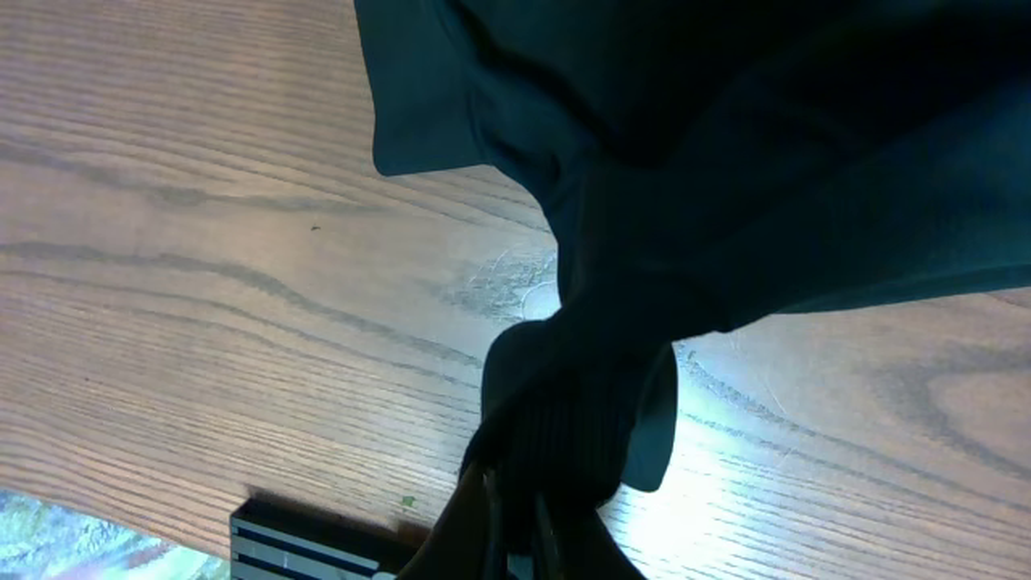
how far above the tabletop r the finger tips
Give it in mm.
About 177 millimeters.
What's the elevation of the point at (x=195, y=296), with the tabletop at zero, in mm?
About 0 millimeters.
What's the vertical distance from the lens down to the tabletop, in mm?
About 260 millimeters.
